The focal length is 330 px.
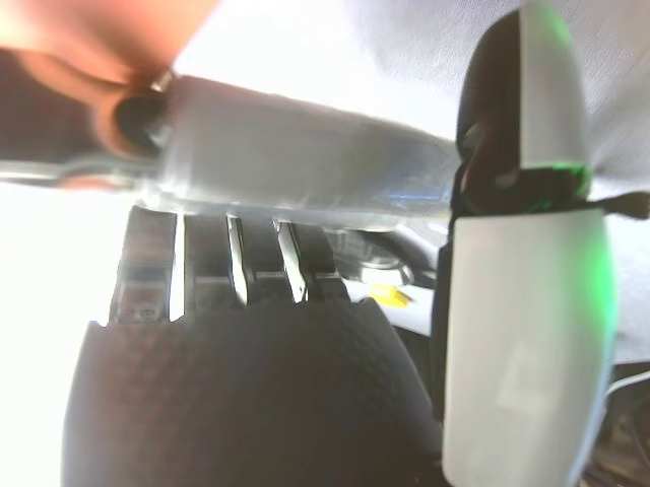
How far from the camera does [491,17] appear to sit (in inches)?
4.73

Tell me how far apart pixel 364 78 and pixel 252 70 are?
71 mm

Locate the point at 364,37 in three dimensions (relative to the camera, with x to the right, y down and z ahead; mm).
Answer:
(17, -105, 148)

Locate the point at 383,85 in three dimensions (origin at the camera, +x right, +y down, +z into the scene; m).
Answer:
(0.030, -0.092, 0.167)

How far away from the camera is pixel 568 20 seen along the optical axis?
109 millimetres

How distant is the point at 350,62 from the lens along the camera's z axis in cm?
16.2

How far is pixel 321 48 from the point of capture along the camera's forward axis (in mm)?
161

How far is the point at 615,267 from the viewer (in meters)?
0.232

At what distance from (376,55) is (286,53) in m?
0.050

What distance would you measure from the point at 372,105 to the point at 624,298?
0.273 m

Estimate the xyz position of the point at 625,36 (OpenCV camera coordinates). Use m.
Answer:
(0.106, -0.081, 0.106)

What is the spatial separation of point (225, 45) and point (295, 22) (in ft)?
0.164

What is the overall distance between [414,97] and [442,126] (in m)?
0.022

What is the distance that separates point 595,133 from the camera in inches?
5.59

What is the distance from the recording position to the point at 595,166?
0.518 ft

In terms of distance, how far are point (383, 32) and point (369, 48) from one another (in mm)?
11

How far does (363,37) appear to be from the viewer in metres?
0.148

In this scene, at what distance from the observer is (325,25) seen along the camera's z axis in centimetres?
14.9
